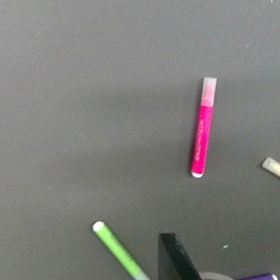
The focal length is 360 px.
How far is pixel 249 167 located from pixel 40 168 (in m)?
0.283

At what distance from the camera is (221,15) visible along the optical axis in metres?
0.442

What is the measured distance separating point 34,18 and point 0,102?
10.9cm

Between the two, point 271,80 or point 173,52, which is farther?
point 271,80

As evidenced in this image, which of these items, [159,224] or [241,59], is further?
[159,224]

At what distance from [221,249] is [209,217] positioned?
0.059 m

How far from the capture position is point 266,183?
1.738 ft

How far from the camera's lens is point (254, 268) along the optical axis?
573 millimetres

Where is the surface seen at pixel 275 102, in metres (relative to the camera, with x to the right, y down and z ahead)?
(0.174, -0.049, 0.494)

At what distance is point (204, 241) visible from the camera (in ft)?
1.772

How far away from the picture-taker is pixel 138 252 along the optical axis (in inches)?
20.61

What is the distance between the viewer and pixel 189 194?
511 millimetres

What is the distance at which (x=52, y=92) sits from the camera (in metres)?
0.426

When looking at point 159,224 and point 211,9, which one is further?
point 159,224

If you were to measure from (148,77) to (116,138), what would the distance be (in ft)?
0.286

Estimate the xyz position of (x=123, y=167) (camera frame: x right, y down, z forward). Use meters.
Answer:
(-0.022, 0.036, 0.477)

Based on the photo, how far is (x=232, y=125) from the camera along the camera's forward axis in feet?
1.613
